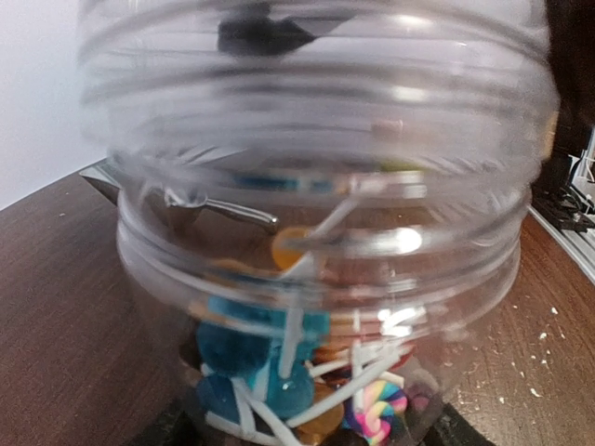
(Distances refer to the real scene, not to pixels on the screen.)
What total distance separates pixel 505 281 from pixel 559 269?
0.238 ft

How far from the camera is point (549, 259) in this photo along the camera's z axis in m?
0.22

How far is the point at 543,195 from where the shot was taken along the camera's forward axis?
1.069 feet

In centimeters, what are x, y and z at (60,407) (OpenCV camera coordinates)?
(-11.5, 8.2, 10.0)

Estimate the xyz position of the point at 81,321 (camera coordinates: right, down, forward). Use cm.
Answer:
(-13.7, 5.4, 15.2)

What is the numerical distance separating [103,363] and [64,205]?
0.951ft

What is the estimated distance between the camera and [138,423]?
103 mm

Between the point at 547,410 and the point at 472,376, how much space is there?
0.04m

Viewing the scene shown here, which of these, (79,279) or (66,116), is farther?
(66,116)

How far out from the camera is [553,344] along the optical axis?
0.14 meters

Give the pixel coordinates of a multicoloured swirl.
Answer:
(377, 400)

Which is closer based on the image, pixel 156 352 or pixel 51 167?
pixel 156 352

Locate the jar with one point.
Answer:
(307, 232)

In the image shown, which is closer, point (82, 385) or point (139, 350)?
point (82, 385)

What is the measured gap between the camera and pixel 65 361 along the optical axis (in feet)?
0.41

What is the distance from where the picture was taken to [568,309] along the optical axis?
0.531 feet

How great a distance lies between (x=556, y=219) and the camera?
0.28m

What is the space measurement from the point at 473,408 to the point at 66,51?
2.345 feet

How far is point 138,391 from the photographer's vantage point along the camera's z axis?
0.386 feet
